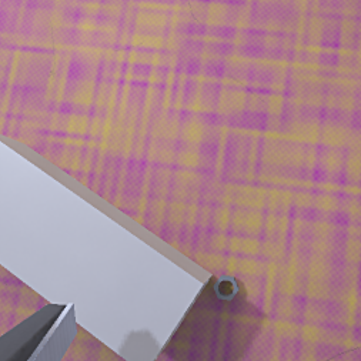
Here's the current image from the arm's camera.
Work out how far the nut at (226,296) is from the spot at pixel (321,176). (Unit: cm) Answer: Approximately 6.8 centimetres
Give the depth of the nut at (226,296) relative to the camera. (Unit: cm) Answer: Approximately 15.4 centimetres
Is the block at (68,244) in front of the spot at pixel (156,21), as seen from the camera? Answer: Yes
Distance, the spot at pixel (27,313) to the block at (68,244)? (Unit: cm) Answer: Approximately 5.5 centimetres
